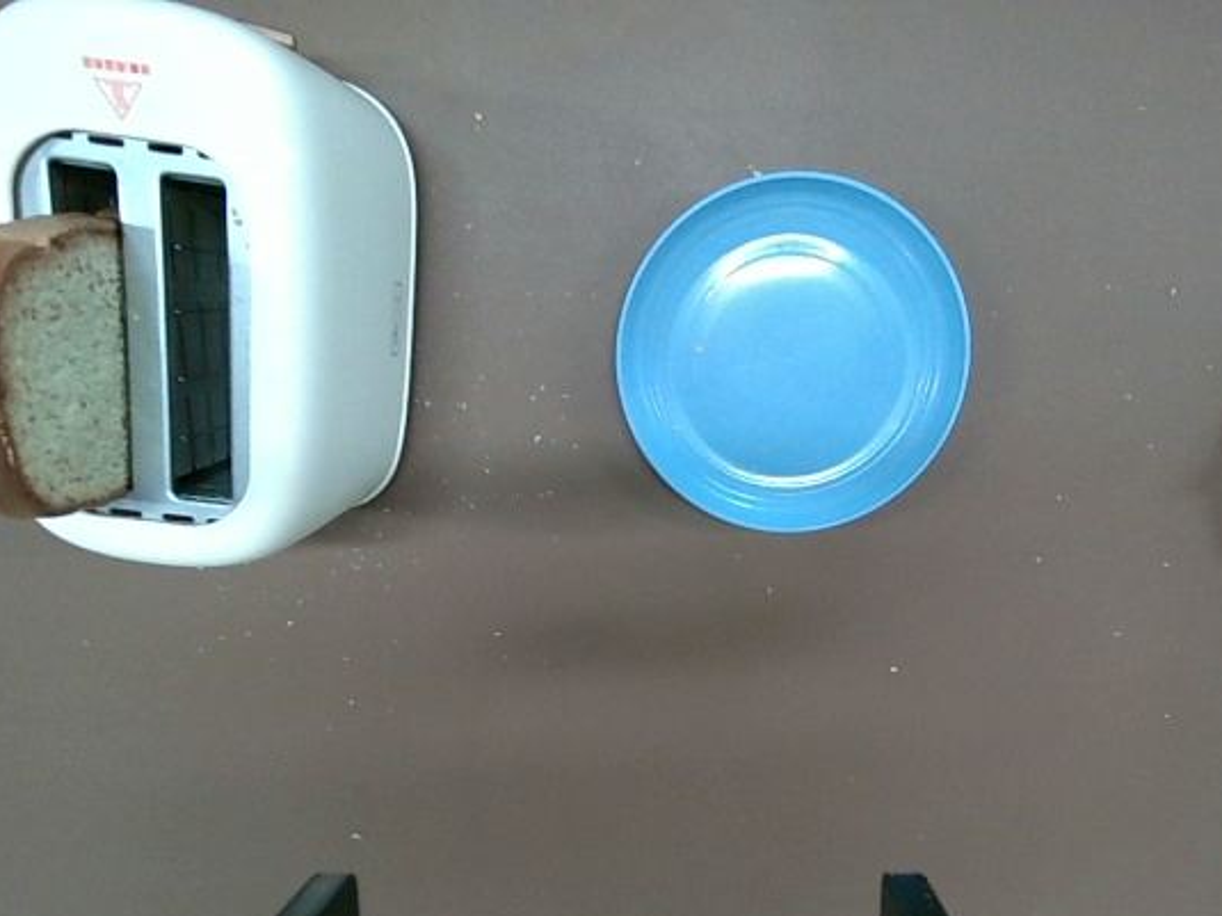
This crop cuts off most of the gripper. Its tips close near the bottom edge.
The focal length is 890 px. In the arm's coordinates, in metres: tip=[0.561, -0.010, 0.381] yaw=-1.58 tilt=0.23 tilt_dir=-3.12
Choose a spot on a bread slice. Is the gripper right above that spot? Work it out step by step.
Bread slice: pixel (35, 359)
Where the gripper would land: (655, 470)
Offset right in the image: about -0.210 m
Offset up in the image: about 0.085 m
Image right, in the arm's axes = (cos(yaw), sin(yaw)) = (cos(-1.58), sin(-1.58)) = (-0.009, -1.000)
Image up, in the arm's axes = (-sin(yaw), cos(yaw)) = (1.000, -0.009)
Move = offset right * image right + offset up * image up = -0.210 * (-0.009, -1.000) + 0.085 * (1.000, -0.009) = (0.087, 0.209) m
Goal = tip + move = (0.561, -0.010) + (0.087, 0.209) = (0.648, 0.199) m
Length of the move = sqrt(0.087^2 + 0.209^2) = 0.226 m
Lined up (within 0.02 m)? 0.226 >= 0.02, so no
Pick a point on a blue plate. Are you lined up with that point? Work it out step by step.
Blue plate: pixel (796, 336)
Where the gripper would land: (655, 470)
Offset right in the image: about 0.082 m
Offset up in the image: about 0.072 m
Image right, in the arm's axes = (cos(yaw), sin(yaw)) = (cos(-1.58), sin(-1.58)) = (-0.009, -1.000)
Image up, in the arm's axes = (-sin(yaw), cos(yaw)) = (1.000, -0.009)
Move = offset right * image right + offset up * image up = 0.082 * (-0.009, -1.000) + 0.072 * (1.000, -0.009) = (0.071, -0.083) m
Goal = tip + move = (0.561, -0.010) + (0.071, -0.083) = (0.632, -0.093) m
Length of the move = sqrt(0.071^2 + (-0.083)^2) = 0.109 m
Lined up (within 0.02 m)? 0.109 >= 0.02, so no
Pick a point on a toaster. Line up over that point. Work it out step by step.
Toaster: pixel (252, 172)
Where the gripper would land: (655, 470)
Offset right in the image: about -0.148 m
Offset up in the image: about 0.149 m
Image right, in the arm's axes = (cos(yaw), sin(yaw)) = (cos(-1.58), sin(-1.58)) = (-0.009, -1.000)
Image up, in the arm's axes = (-sin(yaw), cos(yaw)) = (1.000, -0.009)
Move = offset right * image right + offset up * image up = -0.148 * (-0.009, -1.000) + 0.149 * (1.000, -0.009) = (0.150, 0.147) m
Goal = tip + move = (0.561, -0.010) + (0.150, 0.147) = (0.711, 0.137) m
Length of the move = sqrt(0.150^2 + 0.147^2) = 0.210 m
Lined up already (within 0.02 m)? 0.210 >= 0.02, so no
